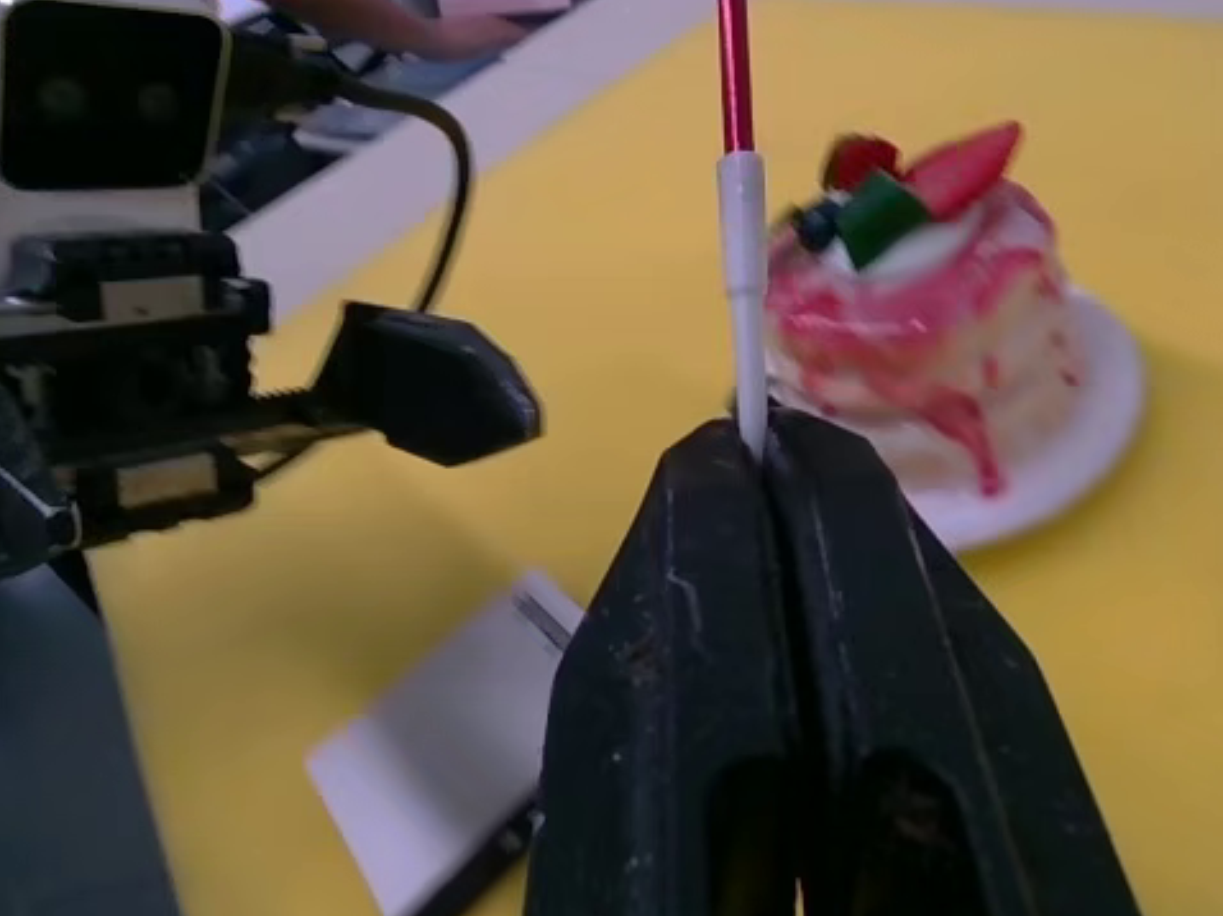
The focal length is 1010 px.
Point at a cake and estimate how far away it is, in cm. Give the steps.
Location: (917, 287)
Opposite edges: (910, 165), (937, 484)
Span in pixels = √((937 − 910)² + (484 − 165)²) = 320 px
Actual span ≈ 8.4 cm
Distance from the camera = focal length × actual span / span in pixels = 1010 × 8.4 / 320 = 26.5 cm
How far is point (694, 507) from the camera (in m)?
0.075
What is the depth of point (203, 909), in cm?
25.7
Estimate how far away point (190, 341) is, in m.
0.203
